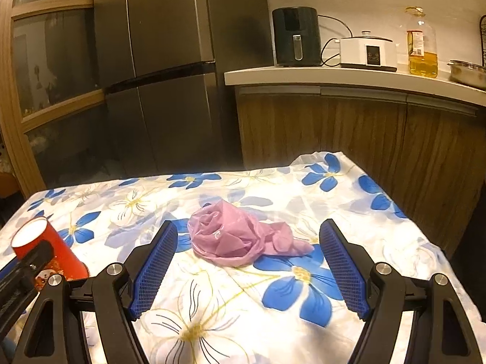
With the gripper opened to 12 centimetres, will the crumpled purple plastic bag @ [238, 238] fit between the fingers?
yes

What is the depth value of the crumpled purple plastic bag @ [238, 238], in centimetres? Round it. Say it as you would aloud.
nineteen centimetres

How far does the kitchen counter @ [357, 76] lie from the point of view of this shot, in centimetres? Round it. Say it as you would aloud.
fifty-nine centimetres

